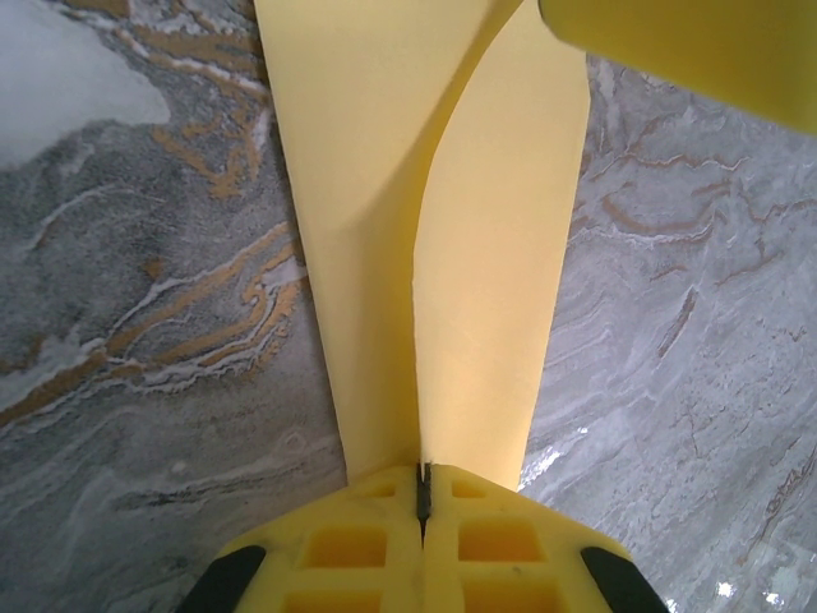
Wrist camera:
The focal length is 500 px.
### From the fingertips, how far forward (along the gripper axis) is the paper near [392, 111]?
0.019 metres

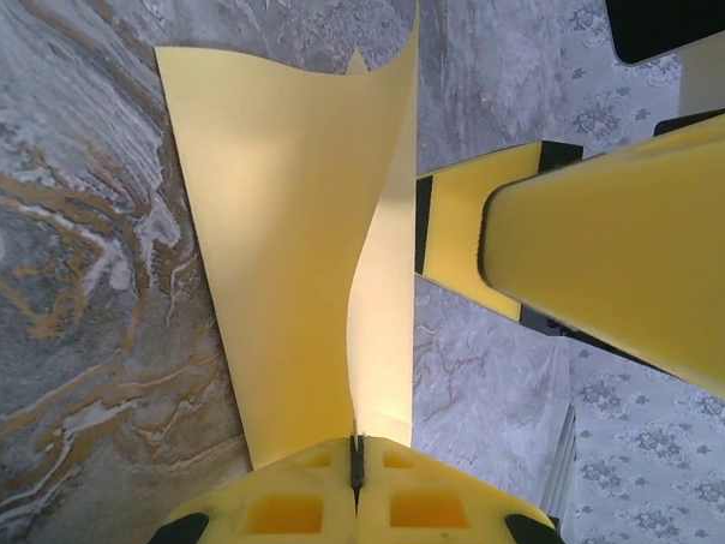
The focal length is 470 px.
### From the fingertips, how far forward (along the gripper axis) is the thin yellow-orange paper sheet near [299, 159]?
0.033 metres

